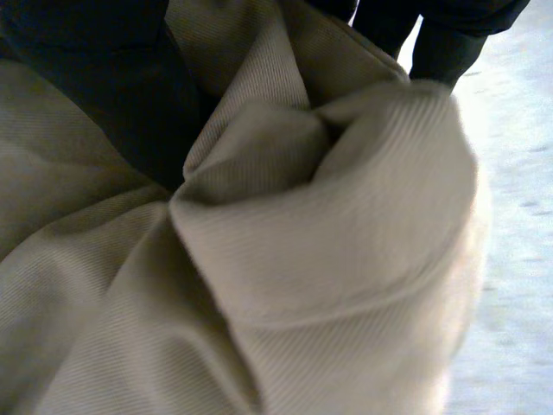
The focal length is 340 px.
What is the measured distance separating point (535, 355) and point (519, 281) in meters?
0.11

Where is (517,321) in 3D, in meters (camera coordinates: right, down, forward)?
(0.358, 0.171, 0.495)

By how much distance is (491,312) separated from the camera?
1.637ft

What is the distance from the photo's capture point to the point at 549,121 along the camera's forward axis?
674 millimetres

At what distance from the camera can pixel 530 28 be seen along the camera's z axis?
2.632ft

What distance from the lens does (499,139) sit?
0.65 m

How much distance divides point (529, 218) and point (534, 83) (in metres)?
0.34

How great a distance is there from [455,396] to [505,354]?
9.8cm

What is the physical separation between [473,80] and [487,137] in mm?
154

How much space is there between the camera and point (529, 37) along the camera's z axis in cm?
78.8

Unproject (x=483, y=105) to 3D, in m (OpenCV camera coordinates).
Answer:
(0.429, -0.202, 0.690)

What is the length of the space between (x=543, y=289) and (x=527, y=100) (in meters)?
0.41

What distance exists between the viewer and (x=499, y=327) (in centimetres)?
49.0

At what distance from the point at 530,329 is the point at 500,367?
0.08m

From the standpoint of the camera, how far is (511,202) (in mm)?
587

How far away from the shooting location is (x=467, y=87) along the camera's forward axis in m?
0.71

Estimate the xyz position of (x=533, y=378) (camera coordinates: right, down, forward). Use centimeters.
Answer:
(35.5, 23.7, 46.1)

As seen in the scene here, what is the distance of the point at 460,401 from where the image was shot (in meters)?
0.45
